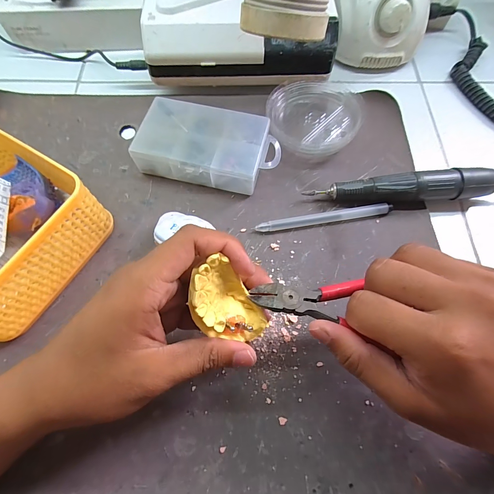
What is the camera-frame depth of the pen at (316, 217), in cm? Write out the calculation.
Opposite edges: (254, 228), (391, 208)
Actual size across the view ~ 12.7 cm
Size in the image = sqrt((391 - 254)**2 + (228 - 208)**2) = 138 px
Focal length ~ 290 px
Distance from the camera = focal length * actual size / size in the image = 290 * 12.7 / 138 = 26.7 cm
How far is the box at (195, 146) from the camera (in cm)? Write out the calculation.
Opposite edges: (136, 132), (280, 161)
Actual size across the view ~ 14.1 cm
Size in the image = sqrt((280 - 136)**2 + (161 - 132)**2) = 147 px
Distance from the camera = focal length * actual size / size in the image = 290 * 14.1 / 147 = 27.8 cm
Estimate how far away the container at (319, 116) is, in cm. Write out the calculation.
Opposite edges: (266, 115), (362, 115)
Actual size across the view ~ 9.9 cm
Size in the image = 362 - 266 = 96 px
Distance from the camera = focal length * actual size / size in the image = 290 * 9.9 / 96 = 29.9 cm
